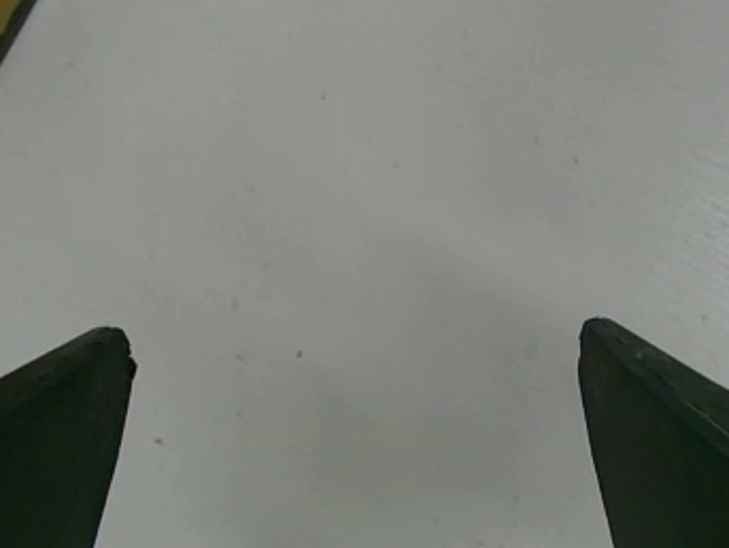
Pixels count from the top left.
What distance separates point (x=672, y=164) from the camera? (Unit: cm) Approximately 26.7 cm
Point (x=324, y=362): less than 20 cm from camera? No
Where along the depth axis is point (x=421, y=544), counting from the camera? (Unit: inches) Approximately 11.5 in
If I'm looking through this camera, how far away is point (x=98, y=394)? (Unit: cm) Approximately 13.5 cm
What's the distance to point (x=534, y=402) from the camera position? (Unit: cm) Approximately 28.0 cm
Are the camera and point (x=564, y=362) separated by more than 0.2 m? Yes
